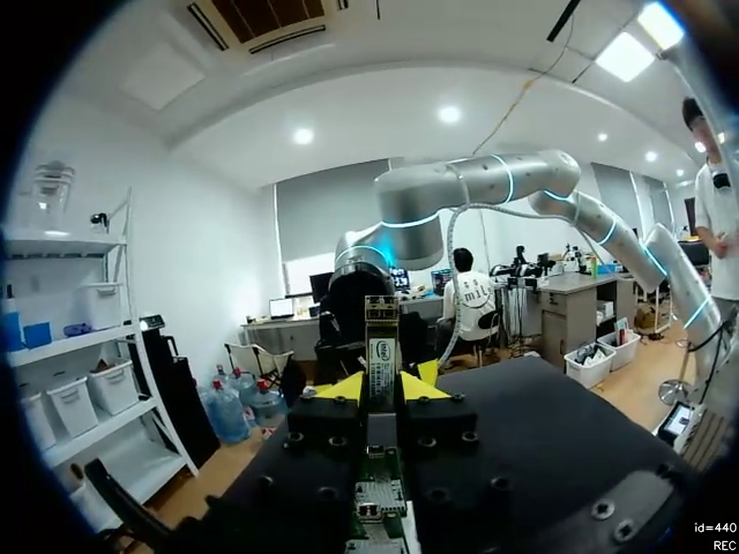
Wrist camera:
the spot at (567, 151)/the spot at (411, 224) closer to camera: the spot at (411, 224)
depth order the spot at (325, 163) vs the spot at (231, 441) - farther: the spot at (325, 163)
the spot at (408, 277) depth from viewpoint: 2.9 m
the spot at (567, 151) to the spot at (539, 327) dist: 2.9 m
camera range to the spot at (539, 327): 1.8 m
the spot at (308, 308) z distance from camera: 2.8 m
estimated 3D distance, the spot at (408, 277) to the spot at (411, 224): 2.5 m
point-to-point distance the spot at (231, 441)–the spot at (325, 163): 3.1 m
